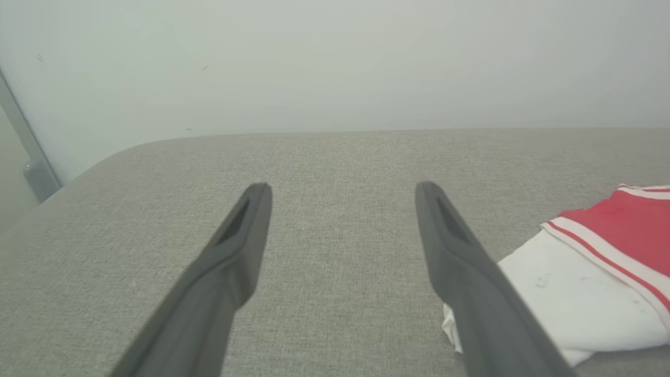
<question>How far does the surface at [333, 157] lie from the point of view of this shot?
[a] 1708 millimetres
[b] 824 millimetres
[c] 3540 millimetres
[d] 398 millimetres</question>
<answer>d</answer>
<question>What distance is the surface at [188, 255] from the camera at?
[a] 503 millimetres
[b] 284 millimetres</question>
<answer>b</answer>
<question>Which is farther away in this picture, the surface at [189, 142] or the surface at [357, 251]?
[a] the surface at [189, 142]
[b] the surface at [357, 251]</question>
<answer>a</answer>
<question>Estimate the camera's range to the surface at [537, 99].
[a] 558 millimetres
[b] 262 millimetres</question>
<answer>a</answer>
<question>What's the depth to the surface at [592, 101]?
[a] 2357 millimetres
[b] 1135 millimetres
[c] 4897 millimetres
[d] 546 millimetres</question>
<answer>d</answer>
<question>Would you say the surface at [508, 81] lies more than 810 millimetres from where the camera is?
[a] Yes
[b] No</question>
<answer>b</answer>
